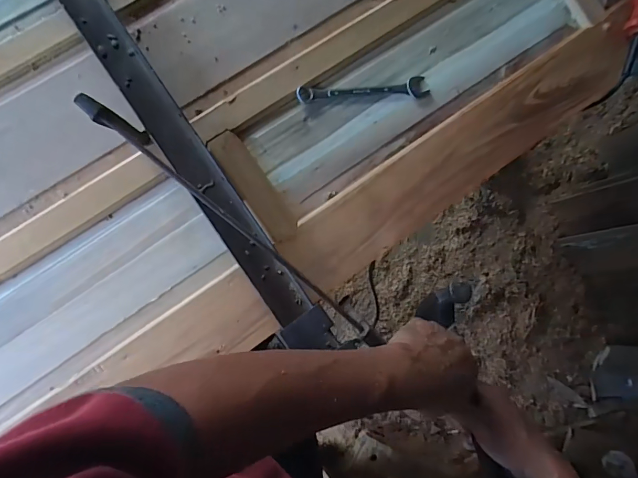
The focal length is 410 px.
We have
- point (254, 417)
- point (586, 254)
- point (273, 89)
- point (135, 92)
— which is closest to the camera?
point (254, 417)

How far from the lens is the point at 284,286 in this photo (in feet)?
1.811

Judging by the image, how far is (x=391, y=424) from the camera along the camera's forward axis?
1288mm

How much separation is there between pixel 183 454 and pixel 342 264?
385mm

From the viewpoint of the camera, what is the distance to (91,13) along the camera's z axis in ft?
1.751

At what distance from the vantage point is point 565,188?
139.6 centimetres

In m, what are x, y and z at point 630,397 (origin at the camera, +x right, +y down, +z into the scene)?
(1.060, 0.539, 1.411)

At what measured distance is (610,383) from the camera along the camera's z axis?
1.420 meters

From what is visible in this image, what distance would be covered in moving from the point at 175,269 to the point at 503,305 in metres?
1.149

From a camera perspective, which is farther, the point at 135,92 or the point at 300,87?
the point at 300,87

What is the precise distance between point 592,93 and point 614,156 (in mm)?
901

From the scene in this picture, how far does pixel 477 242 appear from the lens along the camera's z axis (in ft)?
4.539

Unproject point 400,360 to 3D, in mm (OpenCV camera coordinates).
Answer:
(67, 101, 338)

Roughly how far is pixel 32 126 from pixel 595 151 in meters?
1.602

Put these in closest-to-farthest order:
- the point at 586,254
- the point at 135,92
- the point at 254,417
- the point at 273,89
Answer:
the point at 254,417
the point at 135,92
the point at 273,89
the point at 586,254

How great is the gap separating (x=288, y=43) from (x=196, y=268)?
35.9cm

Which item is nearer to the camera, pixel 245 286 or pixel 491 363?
pixel 245 286

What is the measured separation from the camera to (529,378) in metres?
1.353

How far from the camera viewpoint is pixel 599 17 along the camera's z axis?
2.293 feet

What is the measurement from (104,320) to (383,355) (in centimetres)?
40.1

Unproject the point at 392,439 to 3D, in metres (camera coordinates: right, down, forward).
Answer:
(0.227, 0.626, 1.278)

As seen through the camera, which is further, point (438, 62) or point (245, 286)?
point (438, 62)

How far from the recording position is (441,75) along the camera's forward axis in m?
0.643
